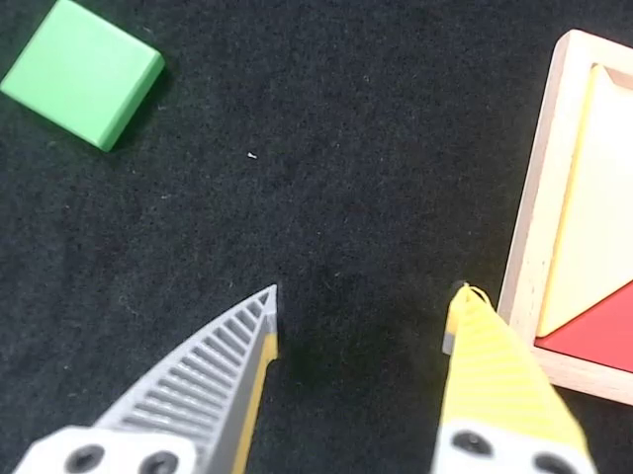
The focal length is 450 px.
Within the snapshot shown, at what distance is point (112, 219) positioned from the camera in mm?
144

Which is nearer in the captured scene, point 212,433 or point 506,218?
point 212,433

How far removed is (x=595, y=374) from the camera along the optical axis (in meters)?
0.15

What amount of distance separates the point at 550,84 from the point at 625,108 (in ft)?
0.10

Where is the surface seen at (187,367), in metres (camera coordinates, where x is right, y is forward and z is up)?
(-0.025, 0.096, -0.029)

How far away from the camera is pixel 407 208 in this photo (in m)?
0.15

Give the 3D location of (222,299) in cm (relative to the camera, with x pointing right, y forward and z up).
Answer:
(-2.7, 14.5, -2.2)

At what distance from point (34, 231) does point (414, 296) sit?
124 millimetres

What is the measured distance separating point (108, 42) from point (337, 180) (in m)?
0.09

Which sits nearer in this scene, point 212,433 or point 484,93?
point 212,433

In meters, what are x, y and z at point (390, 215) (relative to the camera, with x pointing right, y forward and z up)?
(0.029, 0.153, 0.005)

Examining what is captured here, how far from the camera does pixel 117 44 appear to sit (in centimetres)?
14.2

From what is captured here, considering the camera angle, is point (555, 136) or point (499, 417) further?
point (555, 136)

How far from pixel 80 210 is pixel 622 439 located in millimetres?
196

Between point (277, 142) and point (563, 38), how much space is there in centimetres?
10.9

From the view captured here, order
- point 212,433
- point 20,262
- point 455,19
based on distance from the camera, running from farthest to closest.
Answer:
1. point 455,19
2. point 20,262
3. point 212,433

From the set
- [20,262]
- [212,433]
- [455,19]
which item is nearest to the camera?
[212,433]

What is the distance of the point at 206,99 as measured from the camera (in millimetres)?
151

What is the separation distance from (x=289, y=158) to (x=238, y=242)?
0.108ft

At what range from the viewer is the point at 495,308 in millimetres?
153

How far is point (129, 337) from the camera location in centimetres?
14.1

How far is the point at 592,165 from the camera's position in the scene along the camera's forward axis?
0.512 ft

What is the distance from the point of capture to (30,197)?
143 mm
